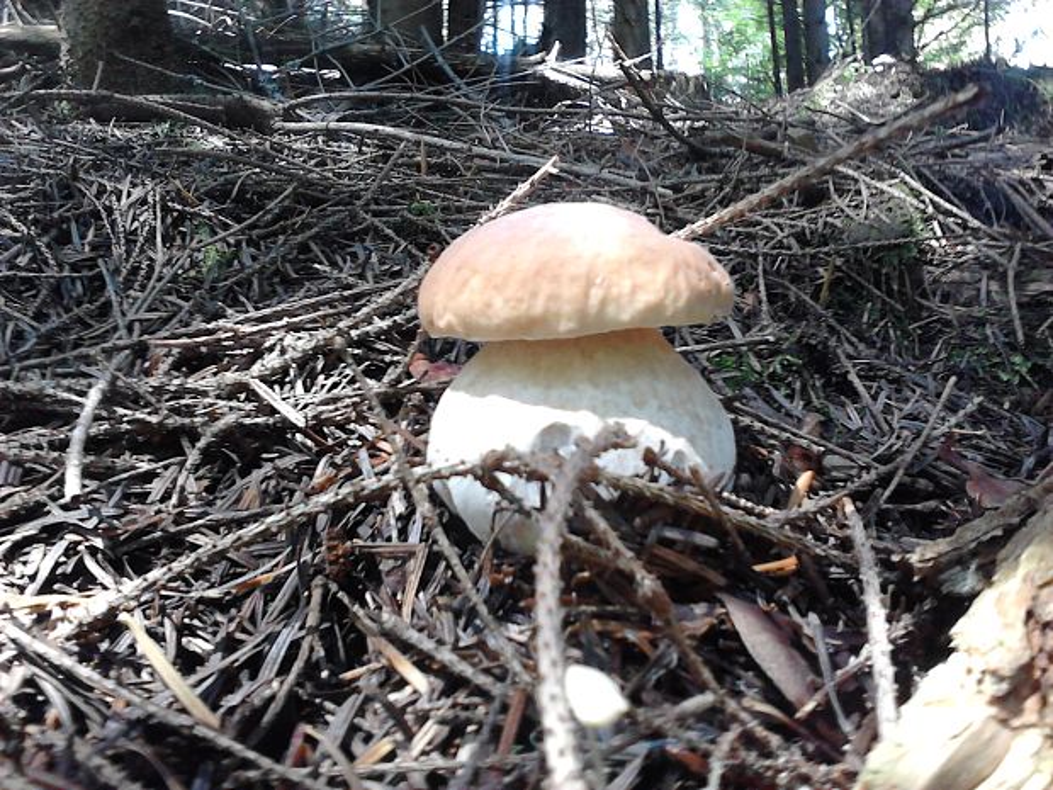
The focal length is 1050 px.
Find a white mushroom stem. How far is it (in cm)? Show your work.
Location: (574, 408)
Edges: (428, 442), (714, 395)
Size in the image = sqrt((714 - 428)^2 + (442 - 395)^2) = 290 px
True size ≈ 7.6 cm
Distance = focal length * true size / size in the image = 1050 * 7.6 / 290 = 27.5 cm
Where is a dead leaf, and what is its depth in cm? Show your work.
Location: (771, 651)
Edges: (727, 595), (809, 699)
Size in the image = sqrt((809 - 727)^2 + (699 - 595)^2) = 132 px
True size ≈ 2.9 cm
Distance = focal length * true size / size in the image = 1050 * 2.9 / 132 = 23.1 cm
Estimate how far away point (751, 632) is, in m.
0.24
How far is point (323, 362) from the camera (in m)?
0.35
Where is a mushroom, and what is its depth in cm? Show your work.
Location: (571, 352)
Edges: (439, 491), (676, 240)
Size in the image = sqrt((676 - 439)^2 + (491 - 240)^2) = 345 px
True size ≈ 8.9 cm
Distance = focal length * true size / size in the image = 1050 * 8.9 / 345 = 27.1 cm
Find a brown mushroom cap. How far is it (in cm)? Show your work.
Location: (568, 277)
Edges: (422, 284), (724, 270)
Size in the image = sqrt((724 - 422)^2 + (284 - 270)^2) = 302 px
True size ≈ 7.5 cm
Distance = focal length * true size / size in the image = 1050 * 7.5 / 302 = 26.1 cm
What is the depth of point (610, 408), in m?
0.27
